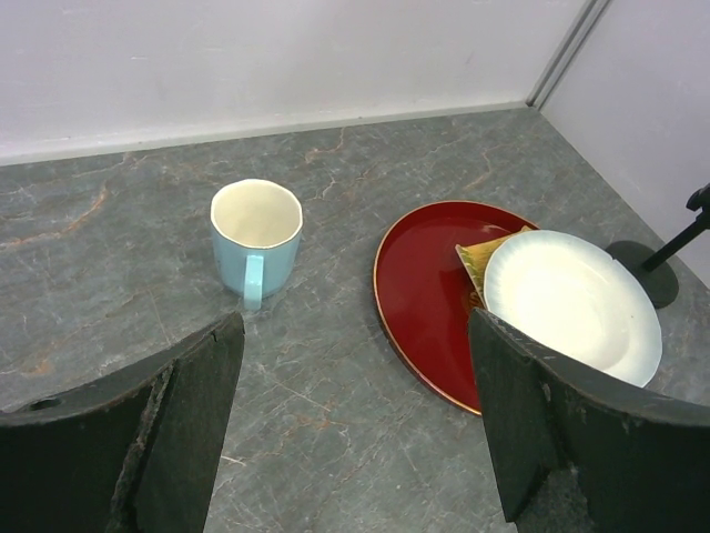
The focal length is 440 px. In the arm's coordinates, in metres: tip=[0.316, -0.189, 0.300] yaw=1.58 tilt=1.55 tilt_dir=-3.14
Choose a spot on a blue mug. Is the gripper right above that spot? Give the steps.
Blue mug: pixel (255, 213)
Where the gripper would land: (288, 493)
Gap right in the picture ≈ -0.063 m
Gap up in the picture ≈ 0.230 m
Picture right, in the arm's axes = (cos(yaw), sin(yaw)) = (cos(1.58), sin(1.58)) = (-0.009, 1.000)
Picture up, in the arm's axes = (-sin(yaw), cos(yaw)) = (-1.000, -0.009)
Move = gap right × picture right + gap up × picture up = -0.063 × (-0.009, 1.000) + 0.230 × (-1.000, -0.009) = (-0.229, -0.065) m
New position = tip + move = (0.316, -0.189) + (-0.229, -0.065) = (0.087, -0.254) m
Length of the move = √((-0.229)² + (-0.065)²) = 0.238 m
Lined up (within 0.02 m)? 0.238 ≥ 0.02, so no
